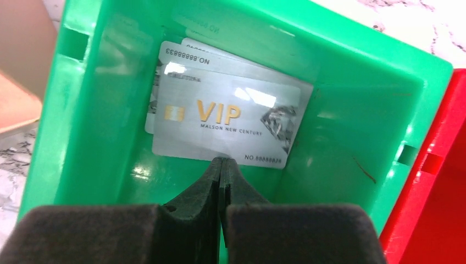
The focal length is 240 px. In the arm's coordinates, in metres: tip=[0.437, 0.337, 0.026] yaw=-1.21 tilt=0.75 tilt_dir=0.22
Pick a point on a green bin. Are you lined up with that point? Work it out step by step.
Green bin: at (82, 110)
Where the gripper would land if it went straight down: (223, 162)
Gap right in the picture ~ -0.046 m
Gap up in the picture ~ 0.037 m
Picture right, in the arm's axes = (cos(yaw), sin(yaw)) = (cos(-1.21), sin(-1.21)) = (0.353, -0.936)
Picture up, in the arm's axes = (-sin(yaw), cos(yaw)) = (0.936, 0.353)
Move = gap right * picture right + gap up * picture up = -0.046 * (0.353, -0.936) + 0.037 * (0.936, 0.353) = (0.018, 0.056) m
Goal = tip + move = (0.437, 0.337) + (0.018, 0.056) = (0.455, 0.393) m
Distance to move = sqrt(0.018**2 + 0.056**2) = 0.059 m
Lined up (within 0.02 m)? 0.059 >= 0.02, so no
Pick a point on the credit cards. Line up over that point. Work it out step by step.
Credit cards: at (231, 117)
Where the gripper would land if it went straight down: (223, 162)
Gap right in the picture ~ 0.004 m
Gap up in the picture ~ 0.028 m
Picture right, in the arm's axes = (cos(yaw), sin(yaw)) = (cos(-1.21), sin(-1.21)) = (0.353, -0.936)
Picture up, in the arm's axes = (-sin(yaw), cos(yaw)) = (0.936, 0.353)
Move = gap right * picture right + gap up * picture up = 0.004 * (0.353, -0.936) + 0.028 * (0.936, 0.353) = (0.028, 0.006) m
Goal = tip + move = (0.437, 0.337) + (0.028, 0.006) = (0.465, 0.343) m
Distance to move = sqrt(0.028**2 + 0.006**2) = 0.029 m
Lined up already (within 0.02 m)? 0.029 >= 0.02, so no
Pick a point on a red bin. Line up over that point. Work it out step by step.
Red bin: at (434, 219)
Where the gripper would land if it went straight down: (223, 162)
Gap right in the picture ~ 0.156 m
Gap up in the picture ~ -0.050 m
Picture right, in the arm's axes = (cos(yaw), sin(yaw)) = (cos(-1.21), sin(-1.21)) = (0.353, -0.936)
Picture up, in the arm's axes = (-sin(yaw), cos(yaw)) = (0.936, 0.353)
Move = gap right * picture right + gap up * picture up = 0.156 * (0.353, -0.936) + (-0.050) * (0.936, 0.353) = (0.008, -0.164) m
Goal = tip + move = (0.437, 0.337) + (0.008, -0.164) = (0.445, 0.173) m
Distance to move = sqrt(0.008**2 + (-0.164)**2) = 0.164 m
Lined up already (within 0.02 m)? 0.164 >= 0.02, so no
